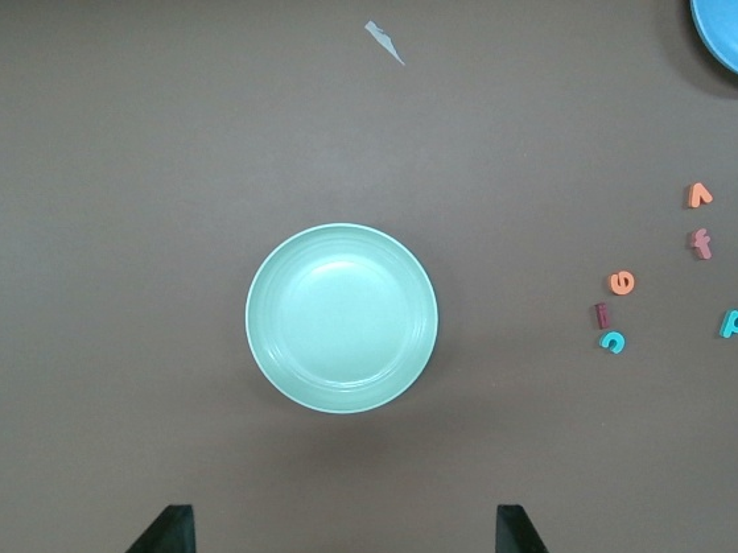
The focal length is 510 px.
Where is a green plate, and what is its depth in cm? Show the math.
Position in the image: (343, 317)
Opposite edges: (255, 275), (427, 361)
Size in the image = √((427 − 255)² + (361 − 275)²) = 192 px
Actual size ≈ 19.9 cm
Distance from the camera = focal length × actual size ÷ size in the image = 510 × 19.9 ÷ 192 = 52.9 cm
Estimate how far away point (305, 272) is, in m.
0.54
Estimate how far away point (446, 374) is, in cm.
56.5
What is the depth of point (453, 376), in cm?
56.6
